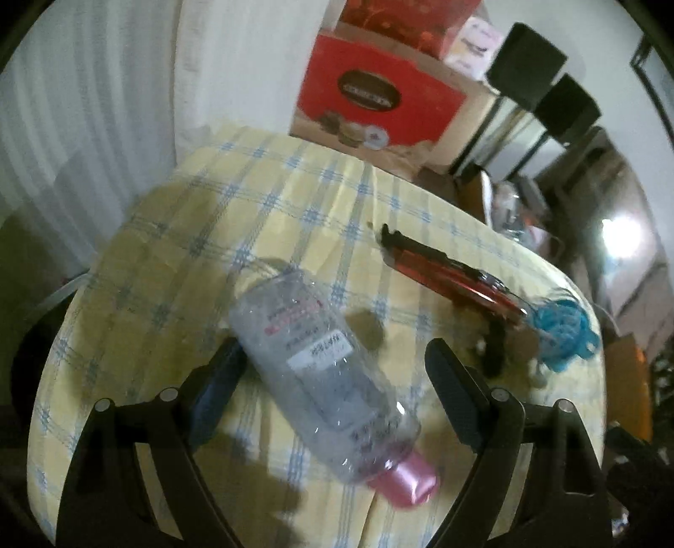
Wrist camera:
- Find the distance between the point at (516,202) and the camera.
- Maybe 525 millimeters.
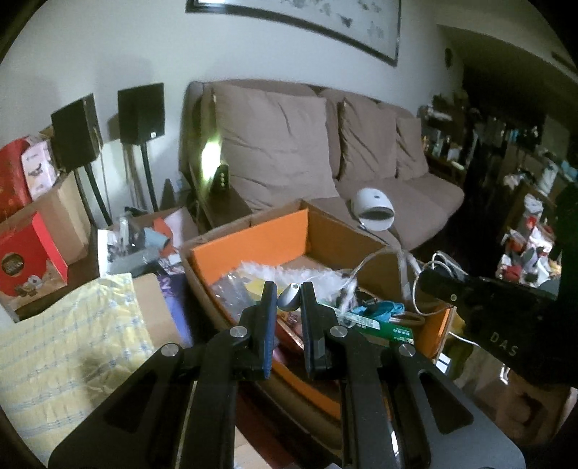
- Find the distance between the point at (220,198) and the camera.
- Maybe 575 millimeters.
